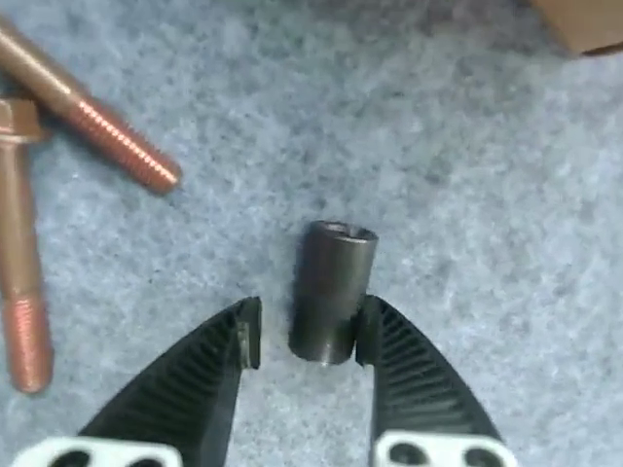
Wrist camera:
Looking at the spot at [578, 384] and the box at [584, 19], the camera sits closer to the box at [584, 19].
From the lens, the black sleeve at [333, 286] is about 4 inches away.
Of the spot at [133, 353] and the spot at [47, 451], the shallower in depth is the spot at [47, 451].
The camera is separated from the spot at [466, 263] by 5 inches.
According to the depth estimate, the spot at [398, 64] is 4 inches from the camera.
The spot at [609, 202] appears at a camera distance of 5 inches.
